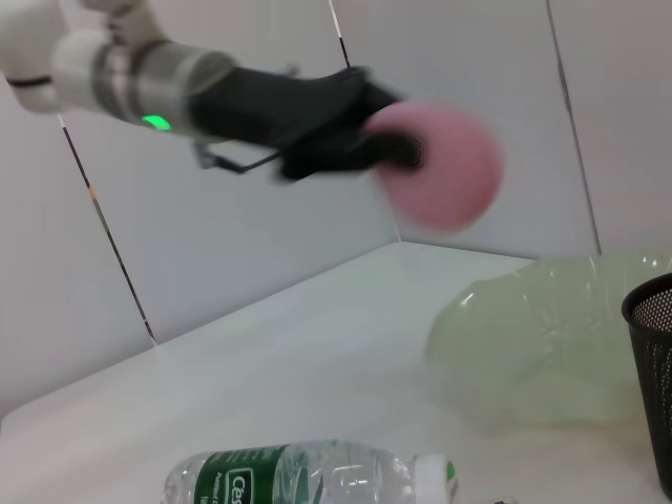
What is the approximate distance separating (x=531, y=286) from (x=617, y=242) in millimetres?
141

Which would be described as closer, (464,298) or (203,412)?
(464,298)

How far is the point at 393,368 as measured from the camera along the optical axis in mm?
579

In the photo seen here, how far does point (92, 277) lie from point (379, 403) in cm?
47.7

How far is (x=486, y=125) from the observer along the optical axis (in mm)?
724

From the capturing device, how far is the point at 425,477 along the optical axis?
353mm

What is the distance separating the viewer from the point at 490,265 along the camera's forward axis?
2.517ft

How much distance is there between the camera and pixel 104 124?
0.809 m

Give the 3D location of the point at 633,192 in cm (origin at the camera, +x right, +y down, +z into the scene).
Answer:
(26.4, -5.5, 58.4)

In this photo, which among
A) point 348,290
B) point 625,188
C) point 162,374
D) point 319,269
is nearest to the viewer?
point 625,188

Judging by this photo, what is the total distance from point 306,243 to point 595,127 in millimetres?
466

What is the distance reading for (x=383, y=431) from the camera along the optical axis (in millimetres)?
480

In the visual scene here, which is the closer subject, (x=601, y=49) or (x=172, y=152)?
(x=601, y=49)

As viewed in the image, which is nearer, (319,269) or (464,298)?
(464,298)

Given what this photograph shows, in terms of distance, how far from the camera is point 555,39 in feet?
1.953

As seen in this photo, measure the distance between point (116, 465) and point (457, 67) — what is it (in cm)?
54.4

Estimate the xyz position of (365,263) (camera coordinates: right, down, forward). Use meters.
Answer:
(0.034, 0.014, 0.941)

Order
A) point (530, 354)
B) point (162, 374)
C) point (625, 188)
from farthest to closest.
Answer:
point (162, 374)
point (625, 188)
point (530, 354)

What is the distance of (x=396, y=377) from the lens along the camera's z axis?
558 millimetres

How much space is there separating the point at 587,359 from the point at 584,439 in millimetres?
91

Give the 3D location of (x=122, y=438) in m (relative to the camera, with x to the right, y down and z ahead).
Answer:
(-0.209, 0.175, 0.607)

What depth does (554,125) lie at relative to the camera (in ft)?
2.087

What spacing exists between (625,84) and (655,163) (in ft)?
0.237
